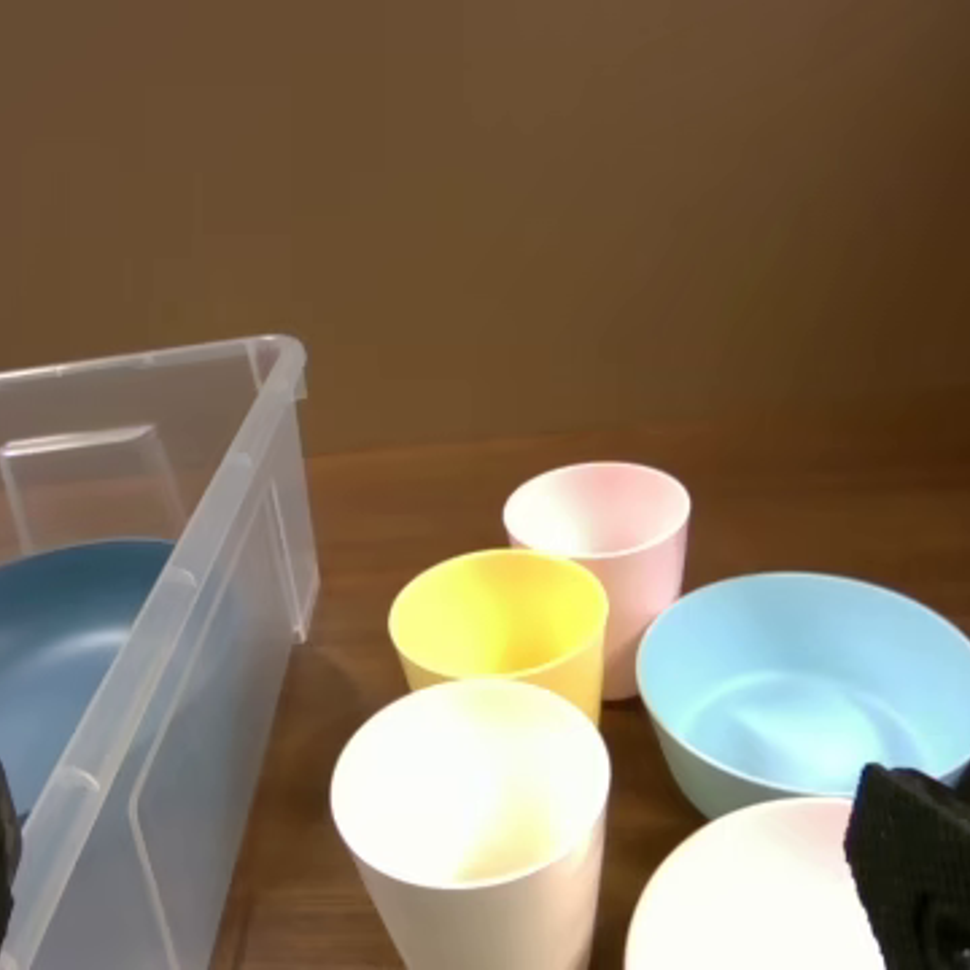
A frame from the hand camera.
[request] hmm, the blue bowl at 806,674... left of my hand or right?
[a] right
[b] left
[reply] a
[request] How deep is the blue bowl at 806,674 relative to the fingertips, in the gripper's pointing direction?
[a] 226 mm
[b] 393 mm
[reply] a
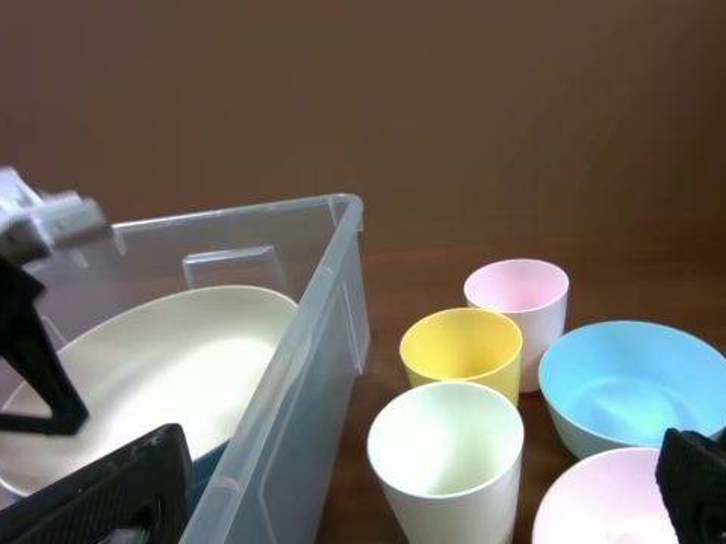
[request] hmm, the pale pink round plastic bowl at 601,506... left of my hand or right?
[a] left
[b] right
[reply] b
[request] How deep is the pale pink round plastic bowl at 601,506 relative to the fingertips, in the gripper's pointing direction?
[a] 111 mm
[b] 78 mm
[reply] a
